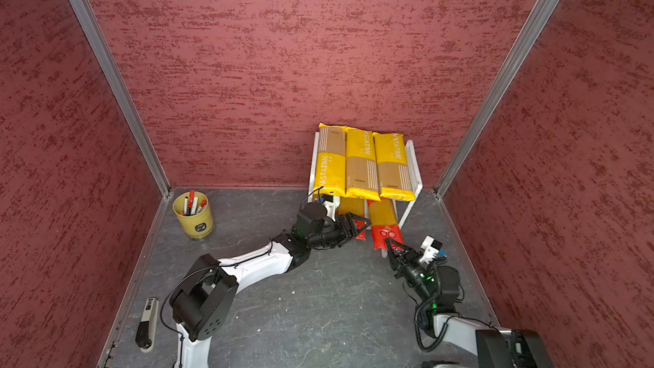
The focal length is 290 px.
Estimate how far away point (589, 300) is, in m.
0.647
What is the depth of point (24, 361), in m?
0.605
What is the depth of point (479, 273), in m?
1.030
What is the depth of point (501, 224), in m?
0.917
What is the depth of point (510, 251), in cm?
88.4
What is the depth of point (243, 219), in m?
1.133
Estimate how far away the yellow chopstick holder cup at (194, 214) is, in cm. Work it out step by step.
Endpoints: (184, 192), (204, 235)
Actual span ≈ 16.7 cm
Span in the image = √((204 - 184)² + (235 - 192)²) = 47 px
Distance = focal length · actual span / span in the image = 290 · 16.7 / 47 = 103.0 cm
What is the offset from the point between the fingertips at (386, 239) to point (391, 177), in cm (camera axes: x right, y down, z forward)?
-0.8, -17.2, -6.1
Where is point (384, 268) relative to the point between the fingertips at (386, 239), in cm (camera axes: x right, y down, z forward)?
4.4, 11.6, 15.7
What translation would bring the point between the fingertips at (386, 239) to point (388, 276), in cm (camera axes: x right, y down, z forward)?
5.3, 13.9, 13.8
